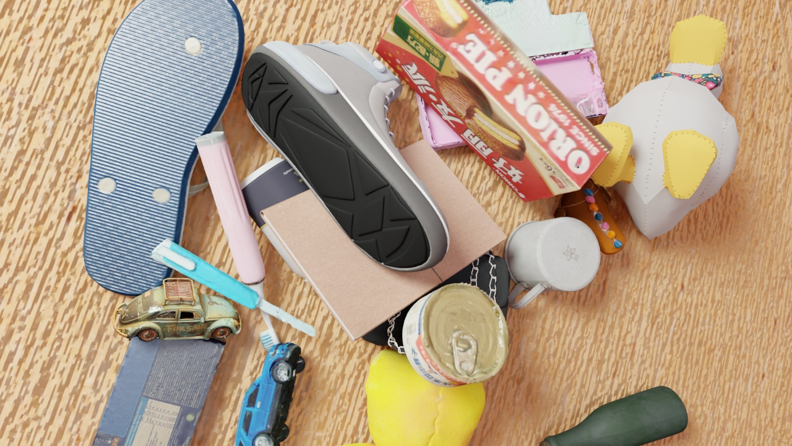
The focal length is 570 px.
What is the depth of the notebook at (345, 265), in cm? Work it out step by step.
Edge pixels: (305, 278), (456, 177)
True size across the view ≈ 17.5 cm
Apparent size = √((456 - 305)² + (278 - 177)²) = 182 px
Distance from the camera = focal length · true size / apparent size = 570 · 17.5 / 182 = 54.8 cm
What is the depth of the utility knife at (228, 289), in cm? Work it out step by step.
Edge pixels: (154, 247), (315, 330)
True size across the view ≈ 16.9 cm
Apparent size = √((315 - 154)² + (330 - 247)²) = 181 px
Distance from the camera = focal length · true size / apparent size = 570 · 16.9 / 181 = 53.2 cm
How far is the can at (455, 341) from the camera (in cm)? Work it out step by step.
Edge pixels: (402, 334), (508, 334)
True size across the view ≈ 9.2 cm
Apparent size = 508 - 402 = 106 px
Distance from the camera = focal length · true size / apparent size = 570 · 9.2 / 106 = 49.5 cm
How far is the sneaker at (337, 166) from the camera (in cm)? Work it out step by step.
Edge pixels: (260, 45), (442, 259)
True size across the view ≈ 26.8 cm
Apparent size = √((442 - 260)² + (259 - 45)²) = 281 px
Distance from the camera = focal length · true size / apparent size = 570 · 26.8 / 281 = 54.4 cm
